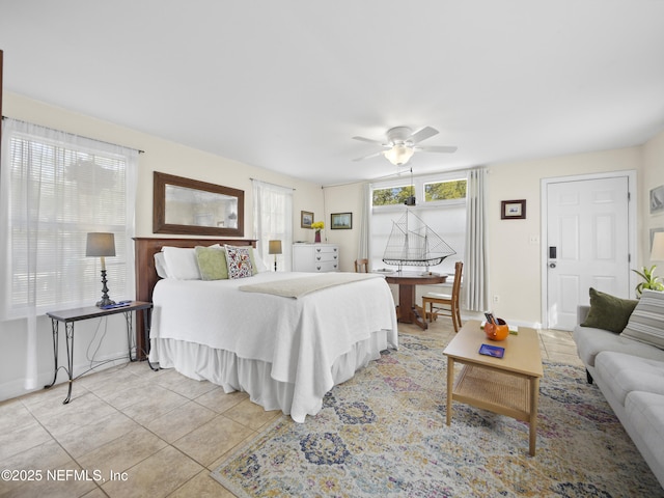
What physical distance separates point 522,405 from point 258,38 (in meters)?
2.71

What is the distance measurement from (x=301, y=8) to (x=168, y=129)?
216 cm

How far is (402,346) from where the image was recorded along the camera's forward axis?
3420 millimetres

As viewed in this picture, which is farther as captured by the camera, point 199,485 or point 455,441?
point 455,441

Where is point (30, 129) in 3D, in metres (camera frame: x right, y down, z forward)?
(-2.44, -0.97, 2.40)

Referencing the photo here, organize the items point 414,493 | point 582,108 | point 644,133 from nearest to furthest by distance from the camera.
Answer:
point 414,493, point 582,108, point 644,133

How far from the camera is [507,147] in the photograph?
3652 millimetres

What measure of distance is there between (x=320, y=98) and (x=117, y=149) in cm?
209

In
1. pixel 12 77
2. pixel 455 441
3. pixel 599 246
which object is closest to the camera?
pixel 455 441

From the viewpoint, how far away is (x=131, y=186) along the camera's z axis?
3.02 m

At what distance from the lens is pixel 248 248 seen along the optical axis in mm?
3629

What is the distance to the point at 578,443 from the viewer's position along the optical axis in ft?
5.71

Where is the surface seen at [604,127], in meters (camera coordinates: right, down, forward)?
(2.77, -1.24, 3.01)

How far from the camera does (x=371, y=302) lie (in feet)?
9.52

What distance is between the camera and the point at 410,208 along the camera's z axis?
517 centimetres

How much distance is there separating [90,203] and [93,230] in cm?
25

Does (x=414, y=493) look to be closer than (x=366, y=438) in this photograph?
Yes

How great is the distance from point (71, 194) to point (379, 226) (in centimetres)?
429

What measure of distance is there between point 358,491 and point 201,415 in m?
1.21

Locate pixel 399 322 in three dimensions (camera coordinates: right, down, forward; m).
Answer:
(1.04, 1.12, 4.54)

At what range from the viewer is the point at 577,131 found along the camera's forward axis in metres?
3.12

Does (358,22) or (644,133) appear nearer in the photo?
(358,22)

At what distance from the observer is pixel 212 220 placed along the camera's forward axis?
3.85 meters
